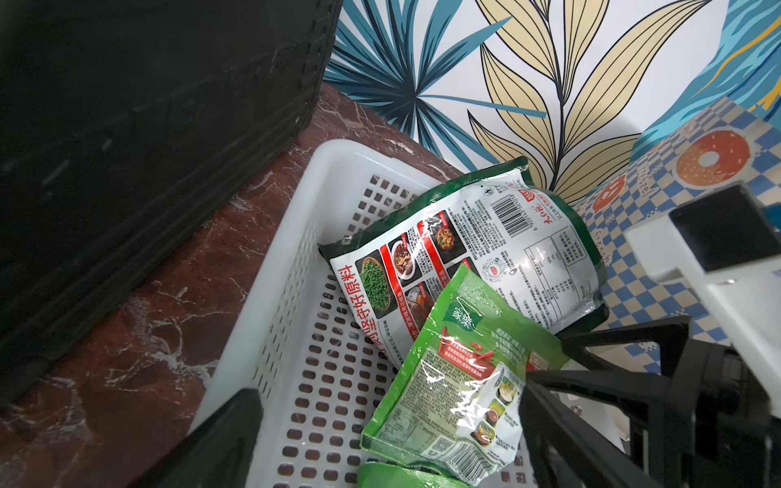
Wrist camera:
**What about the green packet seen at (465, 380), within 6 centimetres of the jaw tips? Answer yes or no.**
no

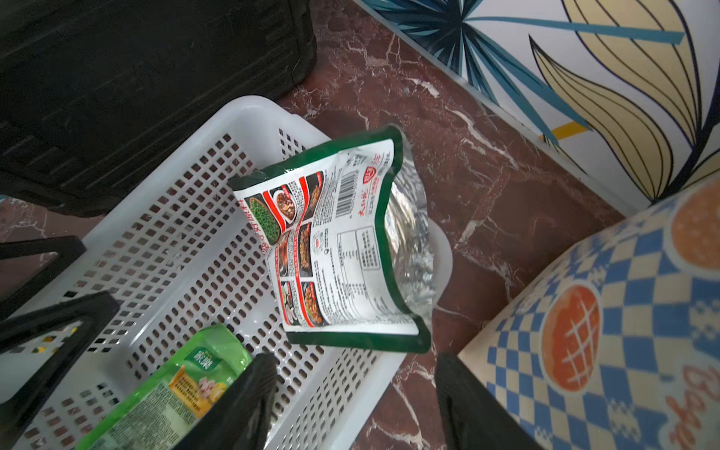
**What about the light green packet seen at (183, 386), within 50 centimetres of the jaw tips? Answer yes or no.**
yes

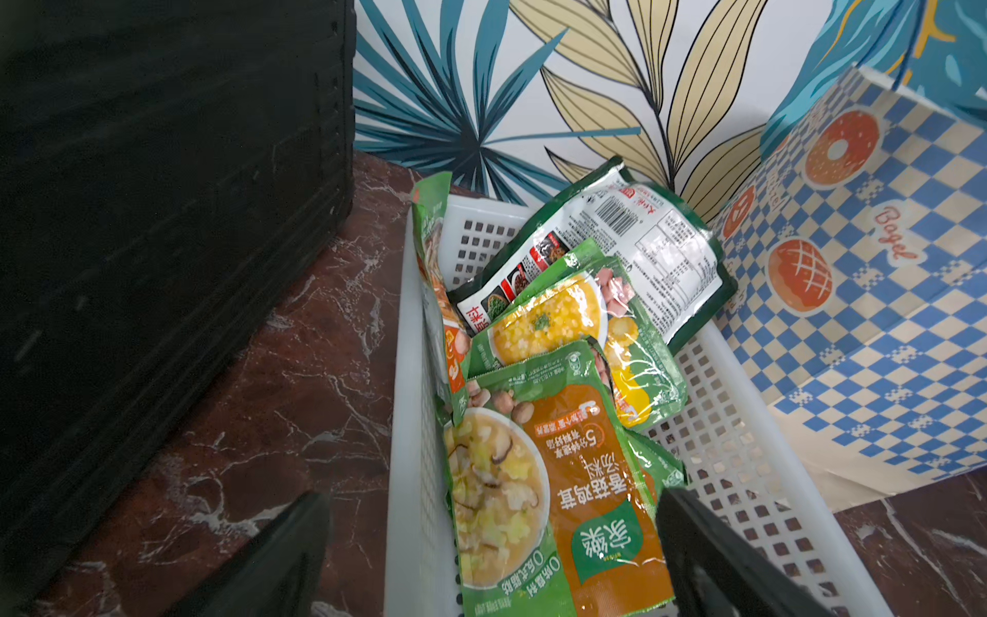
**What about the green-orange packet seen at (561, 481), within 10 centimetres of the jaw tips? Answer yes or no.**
no

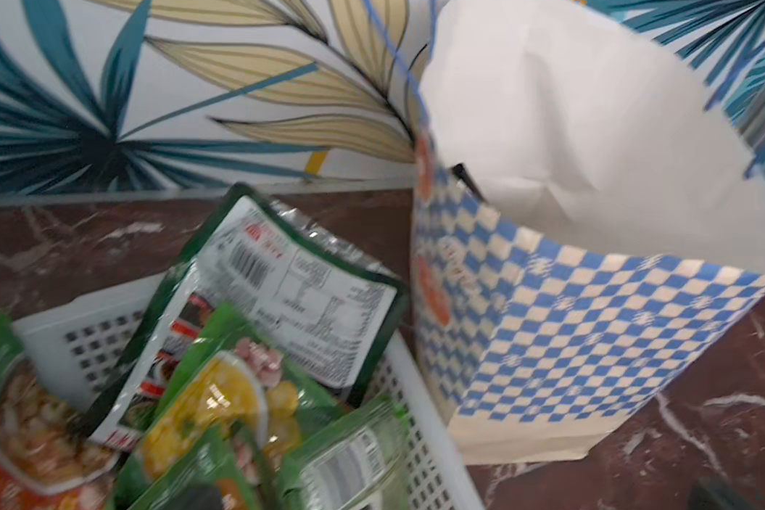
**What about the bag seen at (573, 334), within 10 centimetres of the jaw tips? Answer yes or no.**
no

